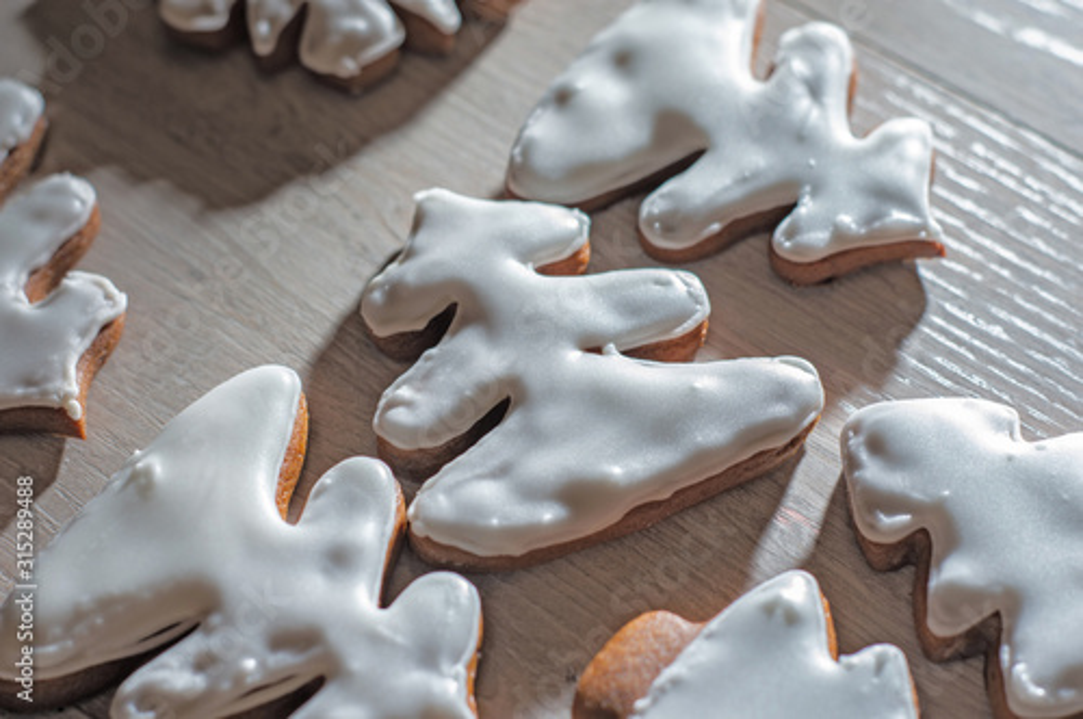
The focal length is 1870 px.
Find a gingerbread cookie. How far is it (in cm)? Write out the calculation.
Location: (557, 386)
Endpoints: (362, 312), (778, 460)
Apparent span = √((778 − 362)² + (460 − 312)²) = 442 px
Actual span ≈ 7.3 cm
Distance from the camera = focal length × actual span / apparent span = 1870 × 7.3 / 442 = 30.9 cm
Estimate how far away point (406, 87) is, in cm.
36.8
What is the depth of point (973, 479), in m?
0.299
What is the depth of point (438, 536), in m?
0.299
